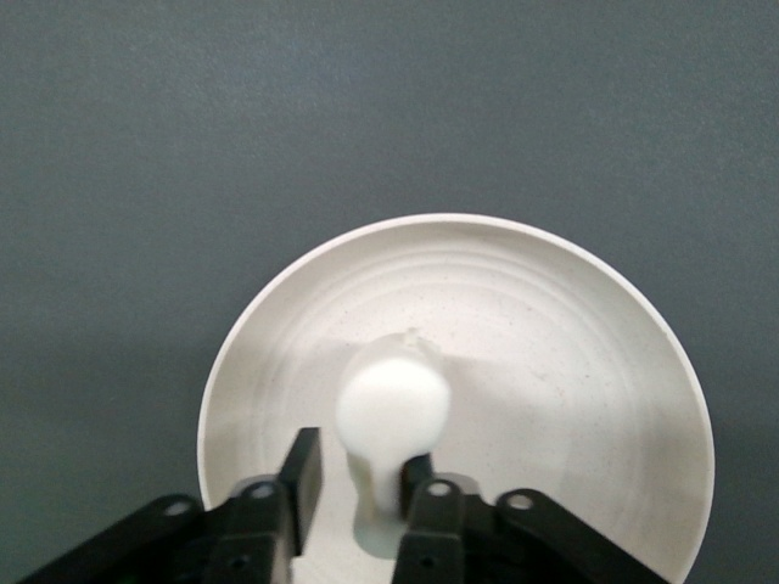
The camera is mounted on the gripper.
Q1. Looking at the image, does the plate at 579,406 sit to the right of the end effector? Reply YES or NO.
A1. YES

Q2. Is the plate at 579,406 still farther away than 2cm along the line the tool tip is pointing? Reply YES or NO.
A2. YES

